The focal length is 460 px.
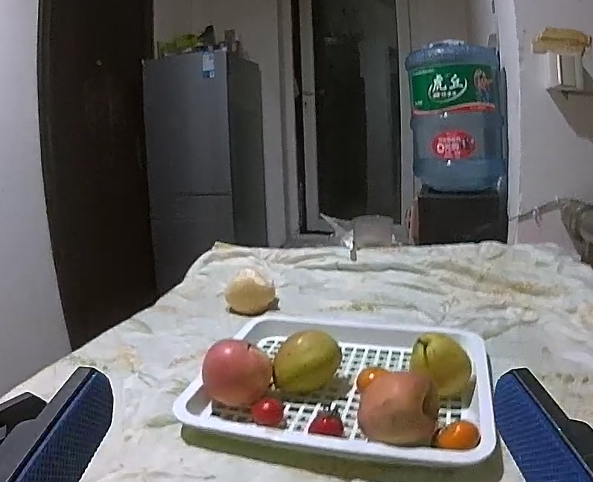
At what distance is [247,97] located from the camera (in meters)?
2.44

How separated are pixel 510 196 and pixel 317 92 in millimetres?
2083

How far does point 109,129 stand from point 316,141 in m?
1.40

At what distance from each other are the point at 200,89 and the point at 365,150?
120.6 cm

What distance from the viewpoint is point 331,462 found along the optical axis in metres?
0.39

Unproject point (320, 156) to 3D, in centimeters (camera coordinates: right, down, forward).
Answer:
(16.2, -56.5, 304.3)

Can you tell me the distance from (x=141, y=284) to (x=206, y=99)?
1.05 m

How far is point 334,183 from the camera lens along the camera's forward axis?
307.2cm

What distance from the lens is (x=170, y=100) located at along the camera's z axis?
2250 mm

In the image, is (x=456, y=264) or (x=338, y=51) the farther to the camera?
(x=338, y=51)

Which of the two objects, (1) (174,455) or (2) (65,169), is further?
(2) (65,169)

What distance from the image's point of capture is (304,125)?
2954 mm

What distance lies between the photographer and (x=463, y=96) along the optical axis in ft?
3.43

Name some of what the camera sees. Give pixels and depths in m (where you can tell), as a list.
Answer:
- white slotted tray (486, 383)
- pale yellow fruit (249, 291): 0.729 m
- red apple (235, 372): 0.450 m

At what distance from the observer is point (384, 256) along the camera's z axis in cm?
87.1

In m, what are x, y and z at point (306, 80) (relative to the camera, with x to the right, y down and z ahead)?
(0.065, -1.049, 2.878)

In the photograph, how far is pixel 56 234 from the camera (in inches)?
70.86

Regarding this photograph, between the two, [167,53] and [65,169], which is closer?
[65,169]
